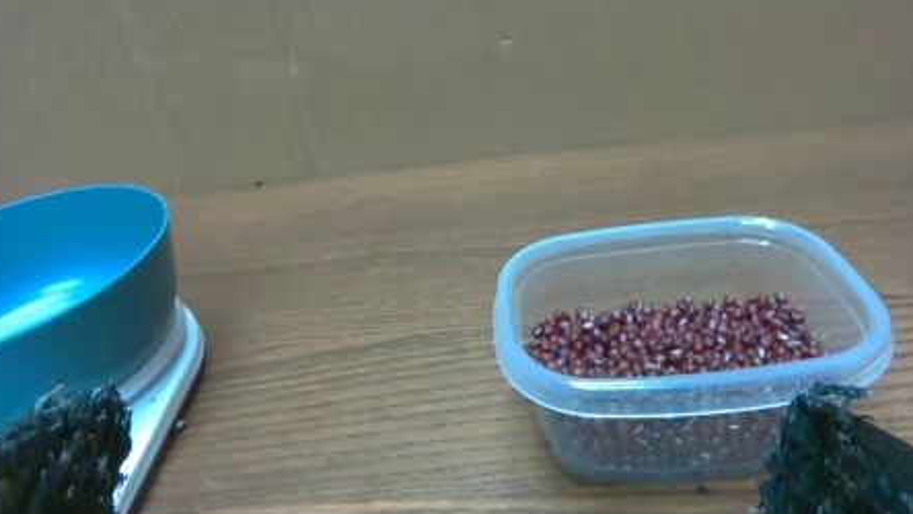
Of the white scale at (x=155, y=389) and the blue bowl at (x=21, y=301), the one closer to the gripper's fingertips is the white scale.
